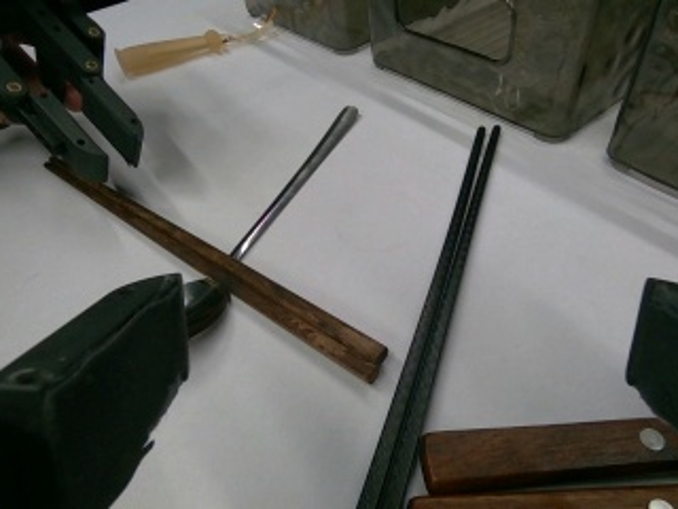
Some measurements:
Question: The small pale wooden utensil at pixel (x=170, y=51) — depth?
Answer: 0.360 m

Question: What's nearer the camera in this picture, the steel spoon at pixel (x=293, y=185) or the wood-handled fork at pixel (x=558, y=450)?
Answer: The wood-handled fork

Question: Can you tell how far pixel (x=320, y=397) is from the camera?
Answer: 0.155 m

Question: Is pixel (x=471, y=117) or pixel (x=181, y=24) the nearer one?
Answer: Pixel (x=471, y=117)

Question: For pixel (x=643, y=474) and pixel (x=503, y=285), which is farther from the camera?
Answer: Pixel (x=503, y=285)

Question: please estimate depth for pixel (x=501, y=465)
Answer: 0.121 m

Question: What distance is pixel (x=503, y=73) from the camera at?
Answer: 0.226 m

